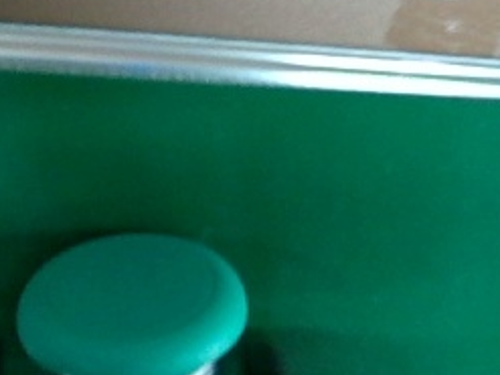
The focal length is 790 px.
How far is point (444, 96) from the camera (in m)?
0.144
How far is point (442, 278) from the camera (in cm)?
15.5
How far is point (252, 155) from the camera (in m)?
0.147
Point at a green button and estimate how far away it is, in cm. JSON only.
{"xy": [124, 313], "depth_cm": 13.3}
